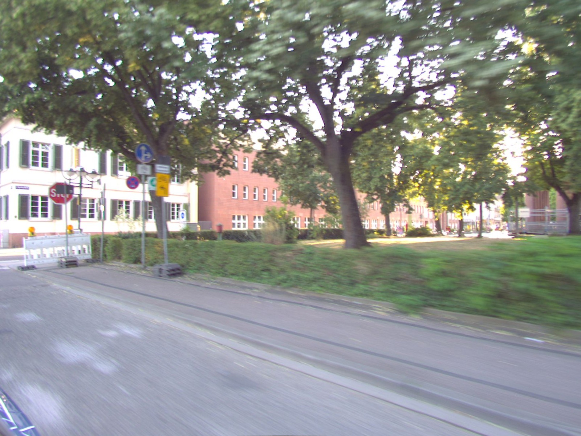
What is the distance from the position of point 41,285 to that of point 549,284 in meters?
11.1

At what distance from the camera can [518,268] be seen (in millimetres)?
4855

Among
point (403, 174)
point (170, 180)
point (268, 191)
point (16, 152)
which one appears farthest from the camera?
point (268, 191)

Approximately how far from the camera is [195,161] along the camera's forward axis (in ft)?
49.7

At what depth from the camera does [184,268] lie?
10.3 m

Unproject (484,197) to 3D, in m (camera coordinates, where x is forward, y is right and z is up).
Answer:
(27.11, 14.40, 1.49)

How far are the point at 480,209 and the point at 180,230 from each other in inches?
909

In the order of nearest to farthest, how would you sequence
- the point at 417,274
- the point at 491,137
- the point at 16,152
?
the point at 417,274
the point at 491,137
the point at 16,152

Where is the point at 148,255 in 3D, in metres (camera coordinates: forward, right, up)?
(11.73, -4.62, -1.18)

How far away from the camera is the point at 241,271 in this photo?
8.55 m

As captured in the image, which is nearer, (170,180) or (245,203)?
(170,180)

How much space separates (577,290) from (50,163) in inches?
1130

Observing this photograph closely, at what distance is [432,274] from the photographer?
5.48 metres

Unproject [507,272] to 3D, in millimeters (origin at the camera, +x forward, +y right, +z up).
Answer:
(4872, 2888, -708)

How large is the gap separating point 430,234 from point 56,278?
3138 cm

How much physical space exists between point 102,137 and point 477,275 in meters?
10.8

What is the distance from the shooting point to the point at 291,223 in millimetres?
19233

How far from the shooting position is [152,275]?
9973 millimetres

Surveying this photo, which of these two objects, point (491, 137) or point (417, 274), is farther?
point (491, 137)

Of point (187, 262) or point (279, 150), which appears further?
point (279, 150)

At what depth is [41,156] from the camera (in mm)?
24366

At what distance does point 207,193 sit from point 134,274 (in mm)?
25664

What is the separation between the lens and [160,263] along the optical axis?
11043 millimetres
